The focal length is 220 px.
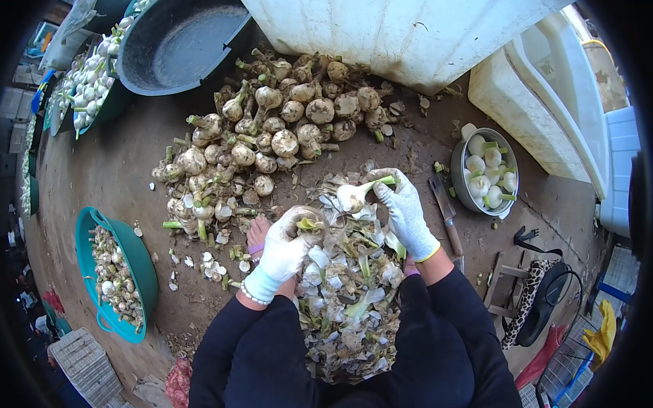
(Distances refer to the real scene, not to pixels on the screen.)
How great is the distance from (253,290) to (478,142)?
637mm

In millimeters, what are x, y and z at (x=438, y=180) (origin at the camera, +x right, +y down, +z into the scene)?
(301, -62, 524)

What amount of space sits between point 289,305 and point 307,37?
1.827 feet

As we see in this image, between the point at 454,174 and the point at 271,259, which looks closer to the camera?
the point at 271,259

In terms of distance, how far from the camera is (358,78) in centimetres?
45.1

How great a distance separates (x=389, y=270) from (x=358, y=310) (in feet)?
0.43

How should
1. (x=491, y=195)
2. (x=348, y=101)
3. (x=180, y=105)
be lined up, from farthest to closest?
1. (x=180, y=105)
2. (x=491, y=195)
3. (x=348, y=101)

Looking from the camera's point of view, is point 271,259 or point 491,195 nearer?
point 271,259

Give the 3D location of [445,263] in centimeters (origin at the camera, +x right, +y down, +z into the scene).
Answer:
(19.1, 9.4, 29.7)

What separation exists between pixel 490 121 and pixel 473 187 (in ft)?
0.86

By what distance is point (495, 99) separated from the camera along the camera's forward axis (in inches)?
15.65

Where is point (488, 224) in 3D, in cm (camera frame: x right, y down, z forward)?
(50.7, 6.3, 53.2)

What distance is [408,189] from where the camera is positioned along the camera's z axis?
0.32 m

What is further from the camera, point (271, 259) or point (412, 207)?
point (412, 207)

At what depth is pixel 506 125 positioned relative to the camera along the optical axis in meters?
0.47

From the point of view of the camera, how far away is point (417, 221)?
0.30 metres

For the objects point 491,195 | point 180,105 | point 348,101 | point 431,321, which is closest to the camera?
point 431,321

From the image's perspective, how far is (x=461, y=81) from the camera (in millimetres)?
494

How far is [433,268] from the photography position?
298mm

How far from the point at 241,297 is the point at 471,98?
0.74 meters

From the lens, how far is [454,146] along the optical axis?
0.52 metres

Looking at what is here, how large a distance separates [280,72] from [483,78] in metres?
0.54

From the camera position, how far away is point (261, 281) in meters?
0.28
